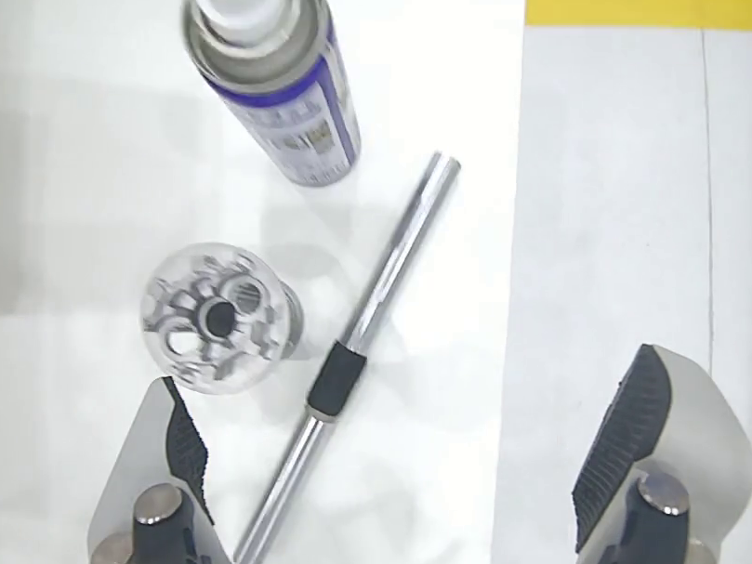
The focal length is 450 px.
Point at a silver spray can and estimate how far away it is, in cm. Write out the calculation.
Position in the image: (274, 73)
Edge pixels: (204, 78), (336, 44)
Size in the image = √((336 − 204)² + (78 − 44)²) = 136 px
Physical size ≈ 4.0 cm
Distance from the camera = focal length × physical size ÷ size in the image = 450 × 4.0 ÷ 136 = 13.2 cm
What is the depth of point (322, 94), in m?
0.146
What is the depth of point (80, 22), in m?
0.218
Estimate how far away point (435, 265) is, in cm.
22.9
